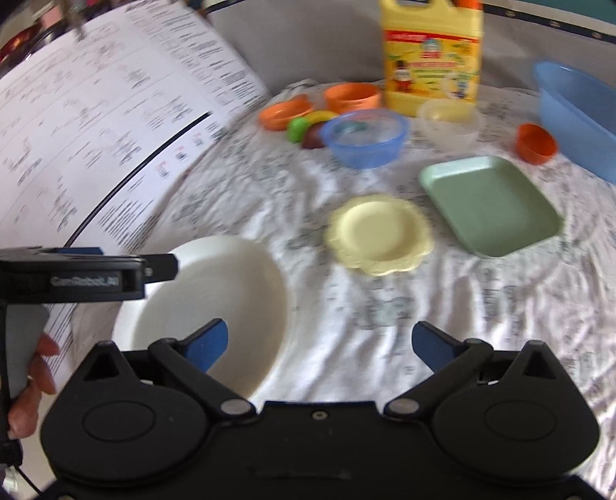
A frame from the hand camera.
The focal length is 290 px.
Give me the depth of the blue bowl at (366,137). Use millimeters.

373 millimeters

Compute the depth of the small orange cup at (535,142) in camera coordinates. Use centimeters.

29.9 centimeters

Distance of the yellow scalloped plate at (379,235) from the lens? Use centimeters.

26.6 centimeters

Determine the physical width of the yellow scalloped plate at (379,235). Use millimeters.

102 millimeters

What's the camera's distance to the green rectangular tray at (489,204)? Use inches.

10.7 inches

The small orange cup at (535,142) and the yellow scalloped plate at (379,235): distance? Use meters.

0.291 meters

